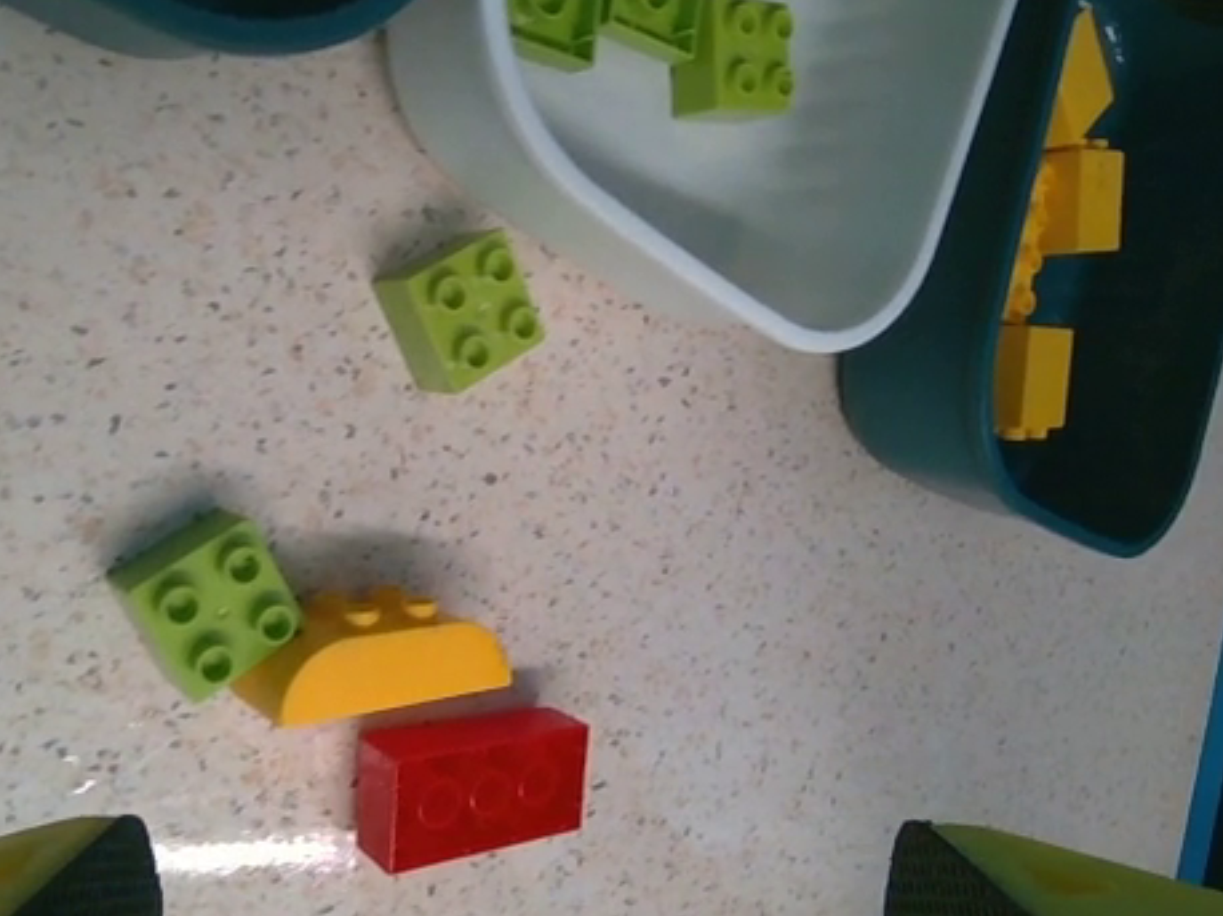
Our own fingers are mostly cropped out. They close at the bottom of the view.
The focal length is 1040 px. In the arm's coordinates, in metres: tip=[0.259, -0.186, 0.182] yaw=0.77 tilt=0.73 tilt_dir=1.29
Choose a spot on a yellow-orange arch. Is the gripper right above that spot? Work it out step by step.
Yellow-orange arch: pixel (377, 660)
Going straight down, the gripper lands at: (55, 564)
Error right in the picture ≈ 0.063 m
Error up in the picture ≈ -0.026 m
Picture right, in the arm's axes = (cos(yaw), sin(yaw)) = (cos(0.77), sin(0.77)) = (0.718, 0.696)
Picture up, in the arm's axes = (-sin(yaw), cos(yaw)) = (-0.696, 0.718)
Move = error right × picture right + error up × picture up = 0.063 × (0.718, 0.696) + (-0.026) × (-0.696, 0.718) = (0.063, 0.025) m
Target = tip + move = (0.259, -0.186) + (0.063, 0.025) = (0.322, -0.161) m
Length of the move = √(0.063² + 0.025²) = 0.068 m
Lined up (within 0.02 m)? 0.068 ≥ 0.02, so no
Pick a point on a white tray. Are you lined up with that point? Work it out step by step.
White tray: pixel (829, 177)
Going straight down, the gripper lands at: (55, 564)
Error right in the picture ≈ 0.221 m
Error up in the picture ≈ 0.100 m
Picture right, in the arm's axes = (cos(yaw), sin(yaw)) = (cos(0.77), sin(0.77)) = (0.718, 0.696)
Picture up, in the arm's axes = (-sin(yaw), cos(yaw)) = (-0.696, 0.718)
Move = error right × picture right + error up × picture up = 0.221 × (0.718, 0.696) + 0.100 × (-0.696, 0.718) = (0.089, 0.226) m
Target = tip + move = (0.259, -0.186) + (0.089, 0.226) = (0.348, 0.040) m
Length of the move = √(0.089² + 0.226²) = 0.243 m
Lined up (within 0.02 m)? 0.243 ≥ 0.02, so no
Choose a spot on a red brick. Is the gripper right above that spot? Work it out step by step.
Red brick: pixel (471, 789)
Going straight down, the gripper lands at: (55, 564)
Error right in the picture ≈ 0.095 m
Error up in the picture ≈ -0.069 m
Picture right, in the arm's axes = (cos(yaw), sin(yaw)) = (cos(0.77), sin(0.77)) = (0.718, 0.696)
Picture up, in the arm's axes = (-sin(yaw), cos(yaw)) = (-0.696, 0.718)
Move = error right × picture right + error up × picture up = 0.095 × (0.718, 0.696) + (-0.069) × (-0.696, 0.718) = (0.116, 0.017) m
Target = tip + move = (0.259, -0.186) + (0.116, 0.017) = (0.375, -0.169) m
Length of the move = √(0.116² + 0.017²) = 0.117 m
Lined up (within 0.02 m)? 0.117 ≥ 0.02, so no
